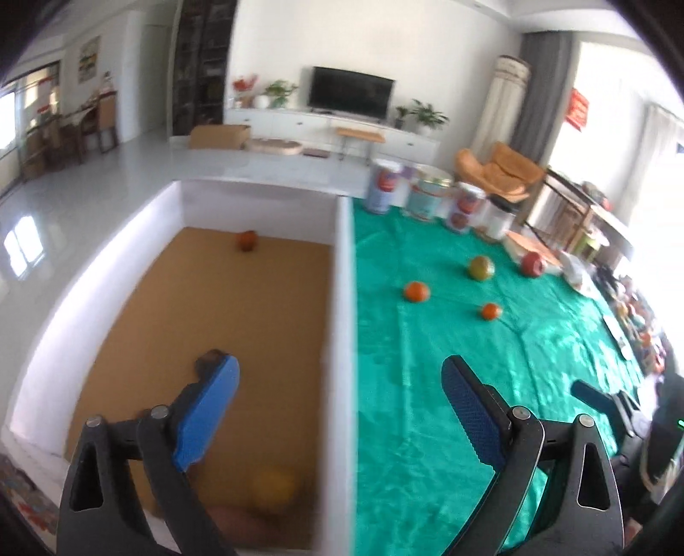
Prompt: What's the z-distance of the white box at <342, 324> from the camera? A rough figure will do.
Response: about 224 mm

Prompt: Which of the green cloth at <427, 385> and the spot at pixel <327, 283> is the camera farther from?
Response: the spot at pixel <327, 283>

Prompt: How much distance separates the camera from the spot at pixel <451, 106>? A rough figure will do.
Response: about 2263 mm

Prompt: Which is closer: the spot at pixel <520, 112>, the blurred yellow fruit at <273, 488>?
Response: the blurred yellow fruit at <273, 488>

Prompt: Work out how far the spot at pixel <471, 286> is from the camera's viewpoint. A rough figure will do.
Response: about 458 mm

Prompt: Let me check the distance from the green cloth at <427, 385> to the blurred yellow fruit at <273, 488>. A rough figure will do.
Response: about 212 mm

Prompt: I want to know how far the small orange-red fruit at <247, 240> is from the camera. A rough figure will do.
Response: about 403 mm

